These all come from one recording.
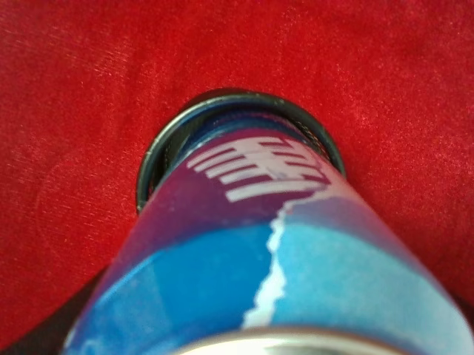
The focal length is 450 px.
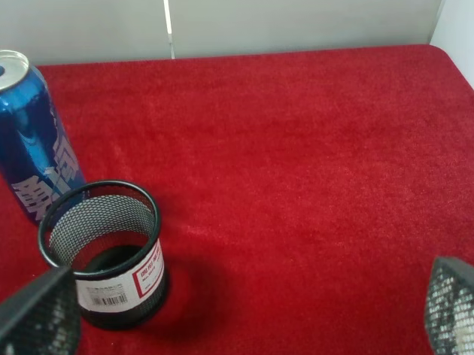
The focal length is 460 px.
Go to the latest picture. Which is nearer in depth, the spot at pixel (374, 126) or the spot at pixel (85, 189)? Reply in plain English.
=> The spot at pixel (374, 126) and the spot at pixel (85, 189) differ in depth, and the closer of them is the spot at pixel (85, 189).
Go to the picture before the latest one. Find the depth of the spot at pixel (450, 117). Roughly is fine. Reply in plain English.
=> The spot at pixel (450, 117) sits 11 in from the camera.
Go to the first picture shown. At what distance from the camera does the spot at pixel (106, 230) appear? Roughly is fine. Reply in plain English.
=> The estimated depth of the spot at pixel (106, 230) from the camera is 11 in.
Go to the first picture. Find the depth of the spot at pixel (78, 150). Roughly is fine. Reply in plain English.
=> Seen from the camera, the spot at pixel (78, 150) lies at a depth of 11 in.
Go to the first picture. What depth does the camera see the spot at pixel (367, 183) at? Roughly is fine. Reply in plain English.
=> The depth of the spot at pixel (367, 183) is 12 in.
